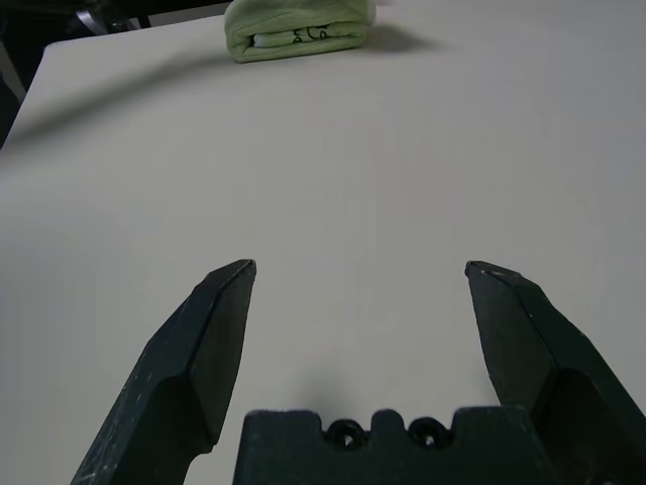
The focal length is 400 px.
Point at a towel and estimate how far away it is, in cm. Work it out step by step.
Location: (265, 29)
Edge pixels: (225, 31), (365, 31)
Size in the image = 365 - 225 = 140 px
Actual size ≈ 16.3 cm
Depth = focal length · actual size / size in the image = 400 · 16.3 / 140 = 46.6 cm
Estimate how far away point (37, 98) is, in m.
0.413
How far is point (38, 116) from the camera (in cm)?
37.7
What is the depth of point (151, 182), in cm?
27.9
